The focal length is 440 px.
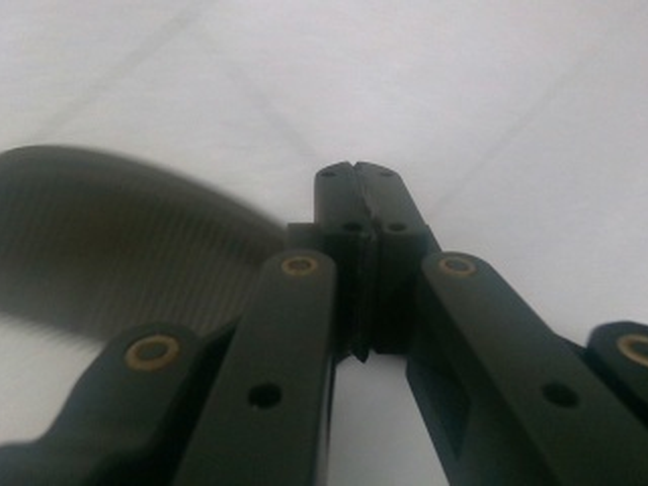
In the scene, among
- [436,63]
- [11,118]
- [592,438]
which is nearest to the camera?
[592,438]

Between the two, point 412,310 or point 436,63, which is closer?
point 412,310

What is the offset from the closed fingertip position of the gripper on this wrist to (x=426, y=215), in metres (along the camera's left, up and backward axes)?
(-0.028, 0.004, -0.032)

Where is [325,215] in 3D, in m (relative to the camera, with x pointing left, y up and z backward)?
(0.000, 0.006, -0.091)

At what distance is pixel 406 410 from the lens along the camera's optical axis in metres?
0.137

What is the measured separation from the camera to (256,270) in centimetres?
12.1

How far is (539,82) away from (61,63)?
0.148 m

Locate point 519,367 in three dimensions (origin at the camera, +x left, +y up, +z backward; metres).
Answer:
(-0.026, -0.017, -0.058)

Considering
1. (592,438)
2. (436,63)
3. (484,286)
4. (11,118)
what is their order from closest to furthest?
(592,438) → (484,286) → (11,118) → (436,63)

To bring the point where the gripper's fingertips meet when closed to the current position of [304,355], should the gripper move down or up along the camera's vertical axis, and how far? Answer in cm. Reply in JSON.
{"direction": "down", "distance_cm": 2.0}

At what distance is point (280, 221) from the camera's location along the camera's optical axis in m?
0.132

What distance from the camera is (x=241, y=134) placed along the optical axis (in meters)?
0.130

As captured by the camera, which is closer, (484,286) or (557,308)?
(484,286)

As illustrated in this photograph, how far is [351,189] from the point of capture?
0.104 metres

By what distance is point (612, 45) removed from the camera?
15.1 cm

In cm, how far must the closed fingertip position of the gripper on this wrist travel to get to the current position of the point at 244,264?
3.2

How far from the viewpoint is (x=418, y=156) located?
0.139m

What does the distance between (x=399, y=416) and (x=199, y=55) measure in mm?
125

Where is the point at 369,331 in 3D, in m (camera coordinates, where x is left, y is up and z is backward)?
(-0.009, -0.018, -0.090)

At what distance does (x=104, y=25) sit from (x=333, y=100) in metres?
0.069

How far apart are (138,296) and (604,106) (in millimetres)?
164

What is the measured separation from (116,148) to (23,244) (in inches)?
1.42

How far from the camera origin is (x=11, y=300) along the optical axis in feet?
0.391

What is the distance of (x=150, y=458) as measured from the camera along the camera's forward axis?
0.049 m

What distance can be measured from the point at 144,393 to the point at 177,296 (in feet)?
0.221

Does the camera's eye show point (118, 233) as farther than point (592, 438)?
Yes

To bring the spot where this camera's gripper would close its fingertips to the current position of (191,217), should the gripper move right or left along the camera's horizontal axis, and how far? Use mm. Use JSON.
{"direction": "left", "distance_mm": 43}
